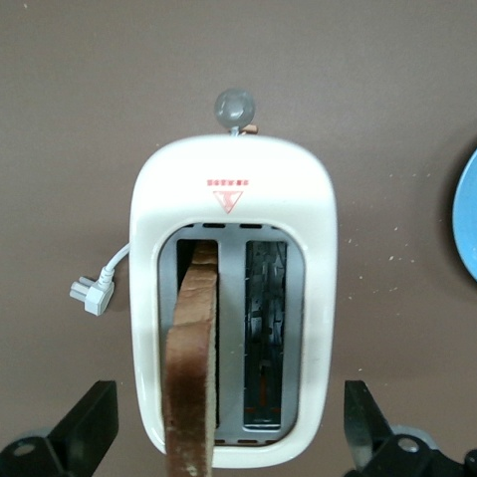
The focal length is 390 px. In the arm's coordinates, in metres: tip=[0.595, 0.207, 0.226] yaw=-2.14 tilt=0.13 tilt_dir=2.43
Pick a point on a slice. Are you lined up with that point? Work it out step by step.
Slice: at (194, 330)
Spot straight below the gripper: (242, 315)
Offset right in the image ≈ -0.019 m
Offset up in the image ≈ 0.018 m (as if seen from straight overhead; perspective puts the point's pixel below the landing spot)
Image right, in the arm's axes = (cos(yaw), sin(yaw)) = (cos(-2.14), sin(-2.14)) = (-0.539, -0.842)
Image up, in the arm's axes = (-sin(yaw), cos(yaw)) = (0.842, -0.539)
Move = offset right × image right + offset up × image up = -0.019 × (-0.539, -0.842) + 0.018 × (0.842, -0.539) = (0.025, 0.006) m
Goal = tip + move = (0.595, 0.207) + (0.025, 0.006) = (0.620, 0.213) m
Distance to move = √(0.025² + 0.006²) = 0.026 m
Lined up (within 0.02 m)? 0.026 ≥ 0.02, so no
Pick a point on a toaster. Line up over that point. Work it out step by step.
Toaster: at (233, 170)
Spot straight below the gripper: (242, 315)
Offset right in the image ≈ -0.002 m
Offset up in the image ≈ 0.089 m
Image right, in the arm's axes = (cos(yaw), sin(yaw)) = (cos(-2.14), sin(-2.14)) = (-0.539, -0.842)
Image up, in the arm's axes = (-sin(yaw), cos(yaw)) = (0.842, -0.539)
Move = offset right × image right + offset up × image up = -0.002 × (-0.539, -0.842) + 0.089 × (0.842, -0.539) = (0.076, -0.046) m
Goal = tip + move = (0.595, 0.207) + (0.076, -0.046) = (0.671, 0.161) m
Distance to move = √(0.076² + (-0.046)²) = 0.089 m
Lined up already (within 0.02 m)? 0.089 ≥ 0.02, so no
